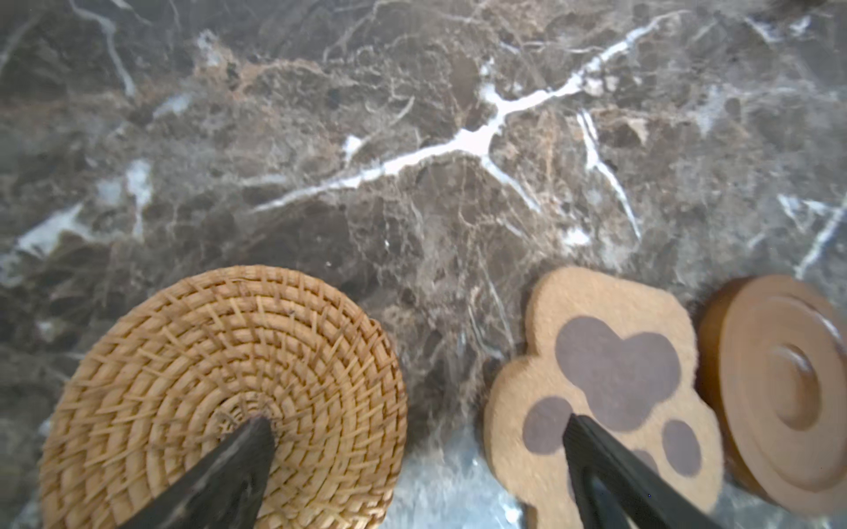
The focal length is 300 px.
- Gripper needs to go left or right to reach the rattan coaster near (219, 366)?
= left
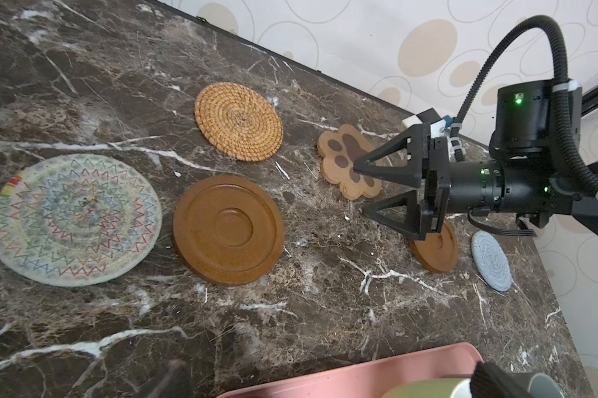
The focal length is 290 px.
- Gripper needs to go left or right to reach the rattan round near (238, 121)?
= left
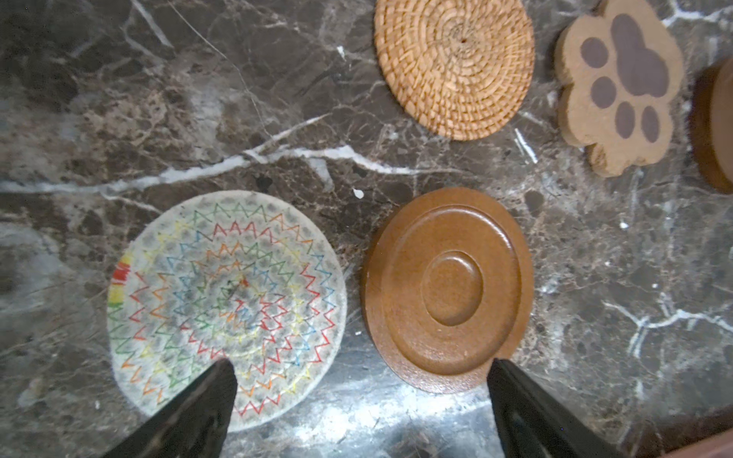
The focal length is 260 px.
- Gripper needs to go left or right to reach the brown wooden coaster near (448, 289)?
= right
